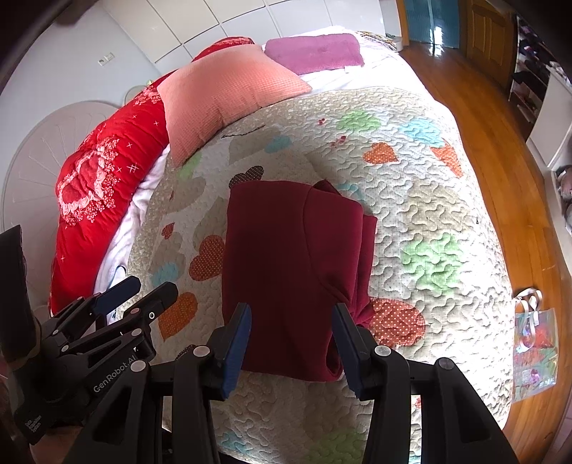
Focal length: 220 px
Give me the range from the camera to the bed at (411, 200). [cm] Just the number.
29.0
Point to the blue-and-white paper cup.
No blue-and-white paper cup visible.
